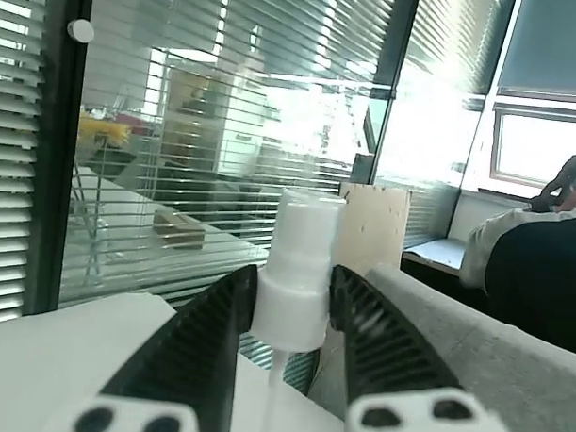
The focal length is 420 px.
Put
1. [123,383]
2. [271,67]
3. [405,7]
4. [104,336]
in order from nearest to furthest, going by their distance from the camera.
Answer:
[123,383], [104,336], [271,67], [405,7]

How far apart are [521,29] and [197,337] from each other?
2.032 m

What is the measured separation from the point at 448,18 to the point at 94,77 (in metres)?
1.167

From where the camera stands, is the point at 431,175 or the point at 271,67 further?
the point at 431,175

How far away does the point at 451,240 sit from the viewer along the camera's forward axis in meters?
1.939

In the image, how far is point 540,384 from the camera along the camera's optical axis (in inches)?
16.25

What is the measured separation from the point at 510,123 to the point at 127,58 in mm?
1639

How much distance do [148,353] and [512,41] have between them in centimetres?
204.3

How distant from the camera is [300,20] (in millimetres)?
955

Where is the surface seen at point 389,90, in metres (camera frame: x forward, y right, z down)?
(1.271, 0.306, -0.378)

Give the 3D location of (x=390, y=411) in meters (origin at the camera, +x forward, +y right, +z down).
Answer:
(0.073, 0.018, 0.034)

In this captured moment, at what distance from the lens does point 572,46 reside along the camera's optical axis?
157.9 cm

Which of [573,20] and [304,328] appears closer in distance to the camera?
[304,328]

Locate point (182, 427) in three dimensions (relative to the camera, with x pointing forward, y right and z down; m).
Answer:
(0.072, -0.018, 0.036)

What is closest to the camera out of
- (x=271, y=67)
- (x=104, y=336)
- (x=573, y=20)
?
(x=104, y=336)

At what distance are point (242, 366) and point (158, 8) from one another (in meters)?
0.602

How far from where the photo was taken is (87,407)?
74 millimetres

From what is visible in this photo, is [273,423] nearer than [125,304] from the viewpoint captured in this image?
Yes

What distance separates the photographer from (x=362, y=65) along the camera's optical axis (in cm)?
115.4

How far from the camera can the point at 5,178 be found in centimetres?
62.6

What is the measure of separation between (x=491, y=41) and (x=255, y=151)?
4.084ft

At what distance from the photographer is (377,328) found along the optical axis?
0.332 feet

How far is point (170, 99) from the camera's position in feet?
2.626
